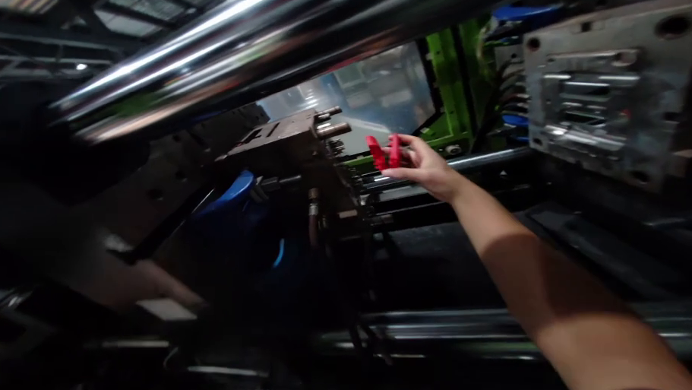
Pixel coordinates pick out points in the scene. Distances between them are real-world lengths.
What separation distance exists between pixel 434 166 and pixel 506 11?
0.549m

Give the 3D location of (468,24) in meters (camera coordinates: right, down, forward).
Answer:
(0.409, -0.773, 0.849)

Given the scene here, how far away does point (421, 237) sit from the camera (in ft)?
3.764

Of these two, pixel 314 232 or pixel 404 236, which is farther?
pixel 404 236

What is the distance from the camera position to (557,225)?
1021mm

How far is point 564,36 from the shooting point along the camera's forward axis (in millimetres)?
459

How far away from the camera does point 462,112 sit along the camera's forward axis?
112.2 cm

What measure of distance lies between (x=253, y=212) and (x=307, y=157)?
155 millimetres

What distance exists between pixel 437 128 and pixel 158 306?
124.9 cm

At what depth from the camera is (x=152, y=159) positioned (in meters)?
0.257

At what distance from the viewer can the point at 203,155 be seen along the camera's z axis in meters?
0.373

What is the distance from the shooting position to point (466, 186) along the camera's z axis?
1.267ft

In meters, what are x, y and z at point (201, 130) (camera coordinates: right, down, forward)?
(-0.264, -0.156, 0.378)

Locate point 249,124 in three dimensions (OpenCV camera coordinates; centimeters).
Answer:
(-26.2, -25.6, 59.4)

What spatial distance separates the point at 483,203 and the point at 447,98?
2.996ft

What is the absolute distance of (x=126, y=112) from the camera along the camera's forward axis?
161 millimetres

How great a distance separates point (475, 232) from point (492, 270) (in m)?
0.063

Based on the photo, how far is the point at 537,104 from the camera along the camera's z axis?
2.034 feet

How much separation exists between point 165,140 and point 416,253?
3.397 ft
